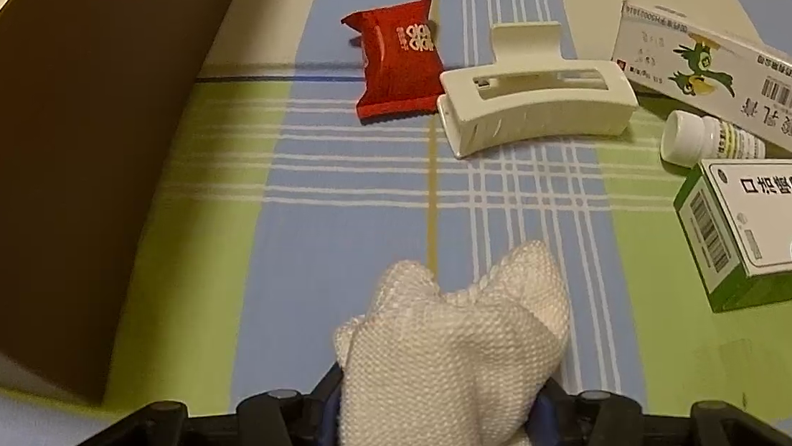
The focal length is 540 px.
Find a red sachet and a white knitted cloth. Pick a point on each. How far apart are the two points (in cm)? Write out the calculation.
Red sachet: pixel (397, 62), depth ≈ 23.0 cm
White knitted cloth: pixel (448, 360), depth ≈ 11.0 cm
Difference in the image plane ≈ 10.7 cm
Depth difference = 23.0 - 11.0 = 12.0 cm
Total distance = √(difference in the image plane² + depth difference²) = √(10.7² + 12.0²) = 16.1 cm
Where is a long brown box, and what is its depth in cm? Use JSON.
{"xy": [61, 102], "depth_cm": 12.7}
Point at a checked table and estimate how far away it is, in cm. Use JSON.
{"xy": [327, 232], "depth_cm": 20.2}
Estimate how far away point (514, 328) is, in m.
0.116
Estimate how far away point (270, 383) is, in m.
0.170
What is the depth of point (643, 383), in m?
0.178
